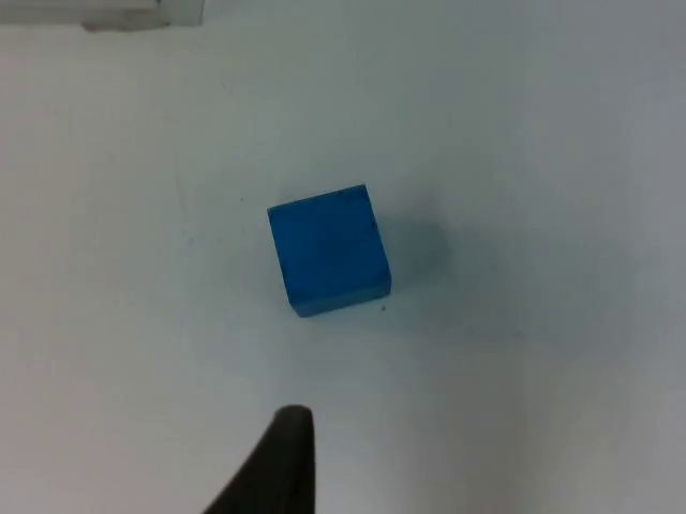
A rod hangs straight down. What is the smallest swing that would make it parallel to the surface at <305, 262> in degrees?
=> 89
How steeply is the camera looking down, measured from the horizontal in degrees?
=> 76
